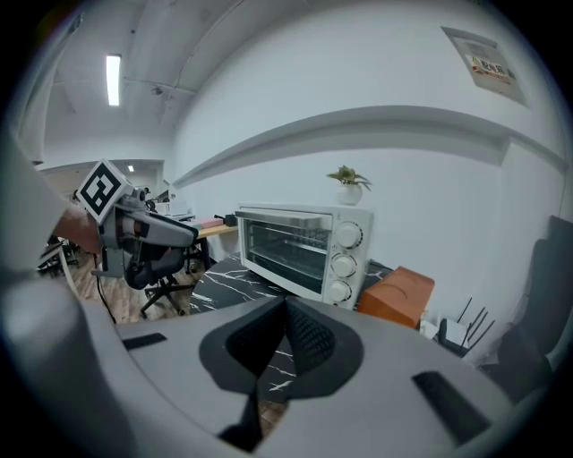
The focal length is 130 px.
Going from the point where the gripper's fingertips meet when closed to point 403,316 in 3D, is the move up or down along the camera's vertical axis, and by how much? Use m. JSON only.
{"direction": "down", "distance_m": 0.120}

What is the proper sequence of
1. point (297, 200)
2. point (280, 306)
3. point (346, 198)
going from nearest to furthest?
point (280, 306)
point (346, 198)
point (297, 200)

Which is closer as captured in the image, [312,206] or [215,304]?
[312,206]

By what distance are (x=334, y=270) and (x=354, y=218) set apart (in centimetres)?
11.2

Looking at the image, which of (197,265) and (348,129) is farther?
(197,265)

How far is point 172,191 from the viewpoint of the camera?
115.97 inches

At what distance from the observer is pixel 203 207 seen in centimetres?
186.8

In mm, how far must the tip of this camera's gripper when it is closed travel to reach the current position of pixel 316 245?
213

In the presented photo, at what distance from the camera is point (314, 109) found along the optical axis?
589 mm

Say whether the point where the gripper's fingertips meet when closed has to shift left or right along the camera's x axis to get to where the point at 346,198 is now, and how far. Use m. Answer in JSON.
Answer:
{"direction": "right", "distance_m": 0.129}

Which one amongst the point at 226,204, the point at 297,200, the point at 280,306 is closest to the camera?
the point at 280,306

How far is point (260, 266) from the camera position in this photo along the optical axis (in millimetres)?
447

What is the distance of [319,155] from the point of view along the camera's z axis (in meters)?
0.79

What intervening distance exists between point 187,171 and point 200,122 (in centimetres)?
77.8

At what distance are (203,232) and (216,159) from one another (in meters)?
0.87

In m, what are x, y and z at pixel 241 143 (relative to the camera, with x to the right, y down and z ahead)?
(-0.400, -0.729, 0.982)

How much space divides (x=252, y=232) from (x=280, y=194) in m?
0.59

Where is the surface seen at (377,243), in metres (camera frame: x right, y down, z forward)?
(0.495, 0.076, 0.675)

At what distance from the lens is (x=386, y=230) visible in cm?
63.9

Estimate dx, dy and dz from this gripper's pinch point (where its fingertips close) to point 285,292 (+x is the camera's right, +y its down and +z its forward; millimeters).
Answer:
(-5, 142, 295)

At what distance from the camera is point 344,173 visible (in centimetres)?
25.8

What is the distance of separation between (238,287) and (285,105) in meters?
1.04

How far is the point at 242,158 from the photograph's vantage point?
3.940ft

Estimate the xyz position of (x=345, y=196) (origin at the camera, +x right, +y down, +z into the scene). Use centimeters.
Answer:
(11.9, -7.2, 26.8)

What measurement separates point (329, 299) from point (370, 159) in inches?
28.93

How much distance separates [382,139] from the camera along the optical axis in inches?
22.07

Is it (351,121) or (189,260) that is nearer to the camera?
(351,121)
